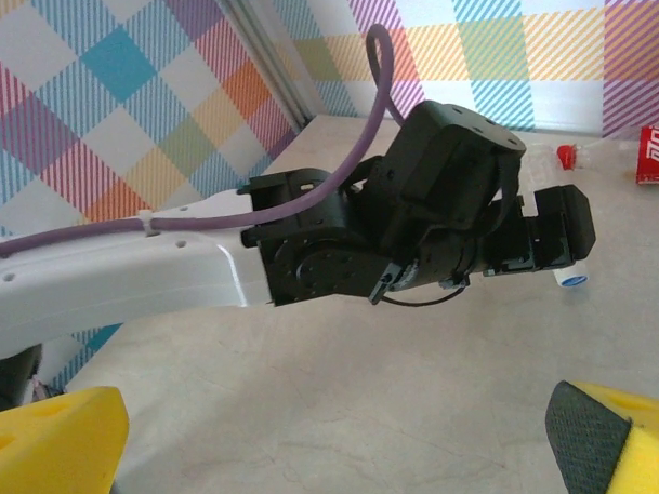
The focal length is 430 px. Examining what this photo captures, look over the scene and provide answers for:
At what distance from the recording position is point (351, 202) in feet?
0.899

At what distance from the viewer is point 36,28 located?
0.605 meters

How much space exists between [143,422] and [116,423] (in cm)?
56.7

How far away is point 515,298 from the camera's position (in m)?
0.458

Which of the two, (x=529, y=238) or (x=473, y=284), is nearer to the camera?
(x=529, y=238)

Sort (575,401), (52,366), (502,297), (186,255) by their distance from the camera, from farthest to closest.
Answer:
1. (52,366)
2. (502,297)
3. (186,255)
4. (575,401)

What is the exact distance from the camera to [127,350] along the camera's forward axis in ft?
2.267

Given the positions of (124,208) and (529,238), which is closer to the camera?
(529,238)

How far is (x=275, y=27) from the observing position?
0.796 meters

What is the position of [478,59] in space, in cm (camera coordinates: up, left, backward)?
(25.9, -20.6, -58.3)

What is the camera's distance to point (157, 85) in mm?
741

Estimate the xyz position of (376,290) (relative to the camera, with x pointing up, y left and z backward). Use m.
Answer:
(-0.028, -0.030, -0.273)

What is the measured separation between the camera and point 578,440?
0.083 m

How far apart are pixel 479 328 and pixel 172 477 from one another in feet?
1.304

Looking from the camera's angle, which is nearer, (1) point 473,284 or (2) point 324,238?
(2) point 324,238

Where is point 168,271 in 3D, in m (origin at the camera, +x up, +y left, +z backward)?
(-0.014, 0.091, -0.239)

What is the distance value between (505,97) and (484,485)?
497mm

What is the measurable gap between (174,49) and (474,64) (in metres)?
0.509

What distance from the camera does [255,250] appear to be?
23.7cm

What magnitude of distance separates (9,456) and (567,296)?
0.474m

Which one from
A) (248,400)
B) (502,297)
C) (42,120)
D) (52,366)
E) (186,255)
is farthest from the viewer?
(52,366)

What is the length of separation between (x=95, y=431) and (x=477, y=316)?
43.8 centimetres

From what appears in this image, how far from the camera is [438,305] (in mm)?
494
